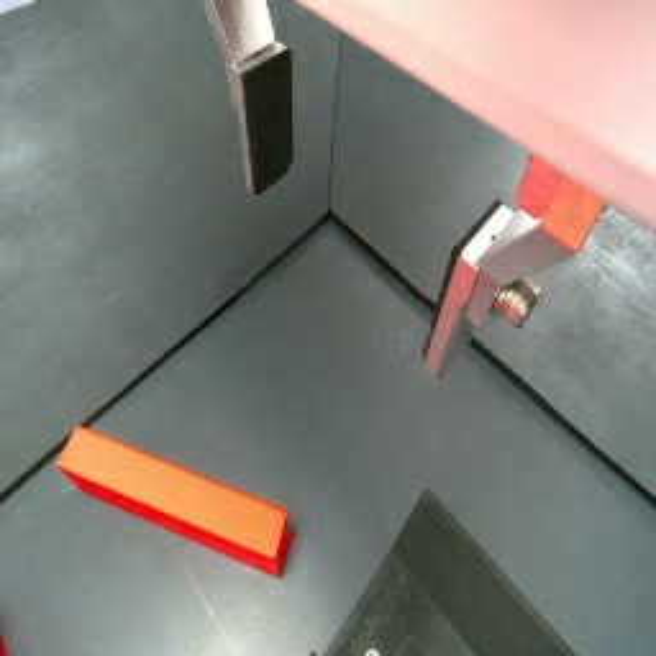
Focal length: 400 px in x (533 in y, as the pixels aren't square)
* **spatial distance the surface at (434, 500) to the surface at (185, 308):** 22.5 cm
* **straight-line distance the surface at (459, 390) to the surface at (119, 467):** 25.3 cm
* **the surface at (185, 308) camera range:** 33.8 cm
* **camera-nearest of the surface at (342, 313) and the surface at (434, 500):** the surface at (434, 500)
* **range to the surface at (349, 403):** 31.9 cm
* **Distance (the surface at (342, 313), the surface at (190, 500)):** 17.6 cm
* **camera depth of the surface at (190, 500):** 24.5 cm
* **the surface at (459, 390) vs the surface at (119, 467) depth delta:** 7.0 cm
